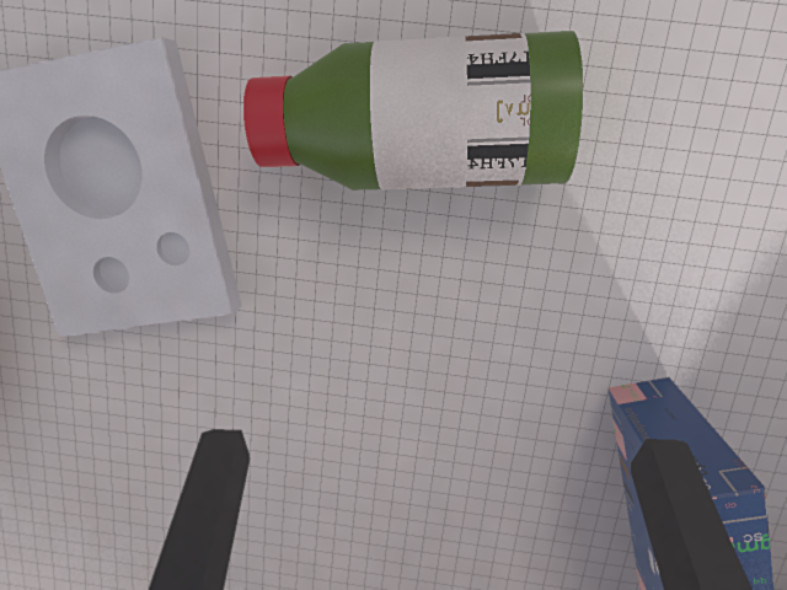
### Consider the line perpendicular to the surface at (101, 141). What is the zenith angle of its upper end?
~0 deg

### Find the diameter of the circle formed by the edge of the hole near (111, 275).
~1.5 cm

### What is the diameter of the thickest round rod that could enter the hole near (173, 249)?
~1.4 cm

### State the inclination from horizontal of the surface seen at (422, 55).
~46 deg

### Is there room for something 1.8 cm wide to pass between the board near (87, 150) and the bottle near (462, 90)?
Yes

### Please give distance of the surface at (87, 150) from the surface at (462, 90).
~15.6 cm

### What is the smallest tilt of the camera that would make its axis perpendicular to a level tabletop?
~18 deg

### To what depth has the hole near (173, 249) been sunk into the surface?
~0.4 cm

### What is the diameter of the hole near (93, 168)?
~3.9 cm

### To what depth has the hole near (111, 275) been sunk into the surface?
~0.5 cm

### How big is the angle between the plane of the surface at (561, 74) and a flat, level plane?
~24 deg

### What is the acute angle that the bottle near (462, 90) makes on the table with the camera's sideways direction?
~2 deg

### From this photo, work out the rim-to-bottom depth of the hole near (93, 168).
~1.0 cm

